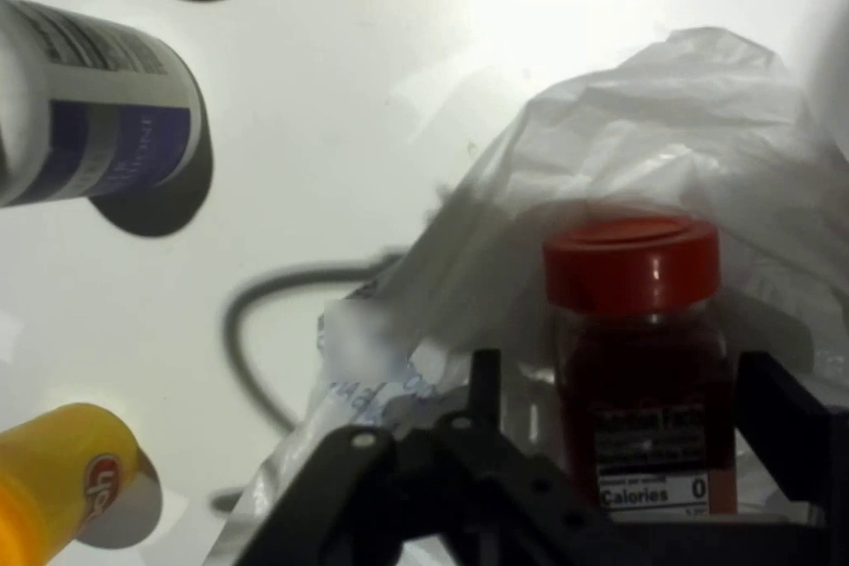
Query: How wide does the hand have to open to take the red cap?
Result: 3.9 centimeters
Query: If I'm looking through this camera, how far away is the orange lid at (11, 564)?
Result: 16.5 centimeters
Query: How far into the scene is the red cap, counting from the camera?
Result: 13.0 centimeters
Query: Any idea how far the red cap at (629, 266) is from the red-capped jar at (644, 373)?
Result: 2.6 centimeters
